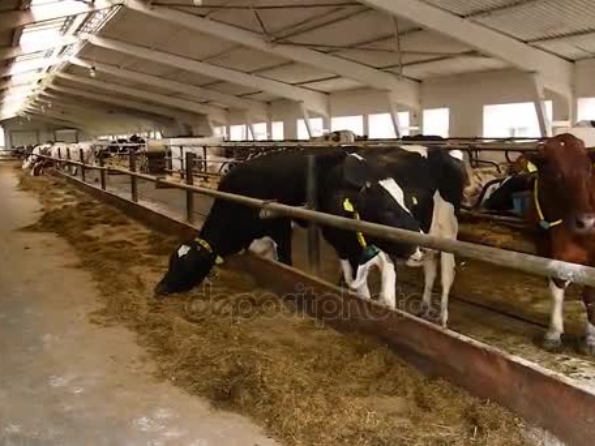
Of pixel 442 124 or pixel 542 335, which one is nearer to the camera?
pixel 542 335

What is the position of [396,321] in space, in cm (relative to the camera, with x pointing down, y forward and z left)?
(51, 315, -51)

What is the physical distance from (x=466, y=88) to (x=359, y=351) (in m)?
13.2

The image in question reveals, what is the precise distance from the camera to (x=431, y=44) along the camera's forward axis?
13.1 meters

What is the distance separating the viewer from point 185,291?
4584 millimetres

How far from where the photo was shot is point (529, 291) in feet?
16.0

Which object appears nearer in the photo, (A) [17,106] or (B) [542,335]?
(B) [542,335]

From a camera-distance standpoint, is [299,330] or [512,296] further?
[512,296]

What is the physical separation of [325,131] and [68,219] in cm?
1426

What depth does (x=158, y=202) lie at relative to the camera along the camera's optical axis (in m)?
10.6

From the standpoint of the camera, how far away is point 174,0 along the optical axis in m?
13.9

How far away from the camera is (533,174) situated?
4001 millimetres

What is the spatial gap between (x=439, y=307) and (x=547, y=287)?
1136mm

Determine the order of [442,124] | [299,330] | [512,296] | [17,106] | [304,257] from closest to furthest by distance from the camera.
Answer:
[299,330] → [512,296] → [304,257] → [442,124] → [17,106]

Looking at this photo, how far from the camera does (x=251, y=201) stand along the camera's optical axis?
418cm

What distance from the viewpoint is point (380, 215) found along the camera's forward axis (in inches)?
153

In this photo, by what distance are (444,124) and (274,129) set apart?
36.8 ft

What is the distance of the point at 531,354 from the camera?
3.59 meters

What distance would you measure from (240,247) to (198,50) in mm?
14885

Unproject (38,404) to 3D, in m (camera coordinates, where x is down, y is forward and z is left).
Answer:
(0.83, 2.82, 1.18)

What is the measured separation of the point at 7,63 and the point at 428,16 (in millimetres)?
15634

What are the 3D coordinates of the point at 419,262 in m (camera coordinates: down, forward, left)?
(0.28, 4.23, -0.85)

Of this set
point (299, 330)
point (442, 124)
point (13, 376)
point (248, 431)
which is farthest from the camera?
point (442, 124)
